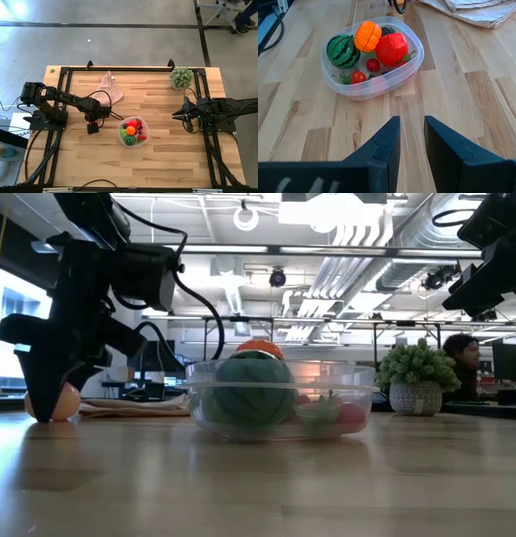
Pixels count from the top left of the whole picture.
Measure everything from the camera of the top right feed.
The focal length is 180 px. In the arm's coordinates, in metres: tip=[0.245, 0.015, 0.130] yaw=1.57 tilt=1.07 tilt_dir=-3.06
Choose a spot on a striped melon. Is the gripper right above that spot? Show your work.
Striped melon: pixel (343, 50)
Going straight down, the gripper lands at: (424, 184)
Gap right in the image ≈ -0.112 m
Gap up in the image ≈ 0.191 m
Image right, in the arm's axes = (cos(yaw), sin(yaw)) = (cos(1.57), sin(1.57)) = (0.001, 1.000)
Image up, in the arm's axes = (-sin(yaw), cos(yaw)) = (-1.000, 0.001)
Move = gap right × image right + gap up × image up = -0.112 × (0.001, 1.000) + 0.191 × (-1.000, 0.001) = (-0.191, -0.112) m
Target = tip + move = (0.245, 0.015) + (-0.191, -0.112) = (0.054, -0.097) m
Length of the move = √((-0.191)² + (-0.112)²) = 0.221 m
Lined up (within 0.02 m)? 0.221 ≥ 0.02, so no
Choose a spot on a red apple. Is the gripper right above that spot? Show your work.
Red apple: pixel (392, 49)
Going straight down, the gripper lands at: (424, 184)
Gap right in the image ≈ -0.030 m
Gap up in the image ≈ 0.186 m
Image right, in the arm's axes = (cos(yaw), sin(yaw)) = (cos(1.57), sin(1.57)) = (0.001, 1.000)
Image up, in the arm's axes = (-sin(yaw), cos(yaw)) = (-1.000, 0.001)
Move = gap right × image right + gap up × image up = -0.030 × (0.001, 1.000) + 0.186 × (-1.000, 0.001) = (-0.186, -0.030) m
Target = tip + move = (0.245, 0.015) + (-0.186, -0.030) = (0.059, -0.015) m
Length of the move = √((-0.186)² + (-0.030)²) = 0.188 m
Lined up (within 0.02 m)? 0.188 ≥ 0.02, so no
